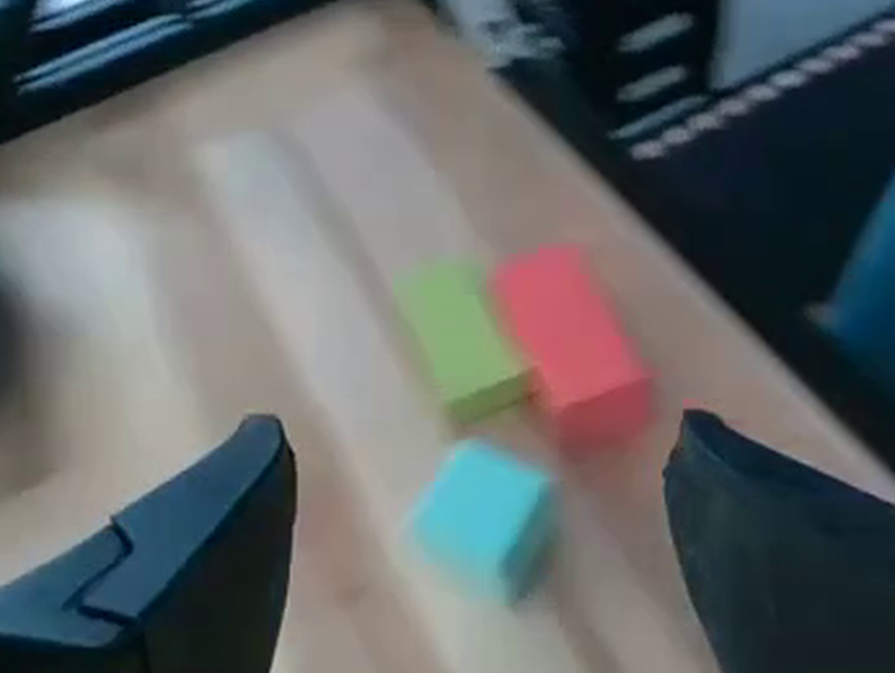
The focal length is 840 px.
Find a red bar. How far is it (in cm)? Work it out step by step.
Location: (565, 345)
Endpoints: (525, 252), (623, 447)
Span in pixels = sqrt((623 - 525)^2 + (447 - 252)^2) = 218 px
Physical span ≈ 7.2 cm
Depth = focal length * physical span / span in pixels = 840 * 7.2 / 218 = 27.7 cm
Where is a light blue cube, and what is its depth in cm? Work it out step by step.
Location: (487, 518)
Endpoints: (425, 486), (546, 552)
Span in pixels = sqrt((546 - 425)^2 + (552 - 486)^2) = 138 px
Physical span ≈ 4.2 cm
Depth = focal length * physical span / span in pixels = 840 * 4.2 / 138 = 25.6 cm
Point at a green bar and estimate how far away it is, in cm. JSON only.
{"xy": [456, 337], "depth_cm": 29.0}
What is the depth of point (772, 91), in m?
1.586
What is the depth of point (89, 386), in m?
0.327
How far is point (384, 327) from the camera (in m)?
0.320
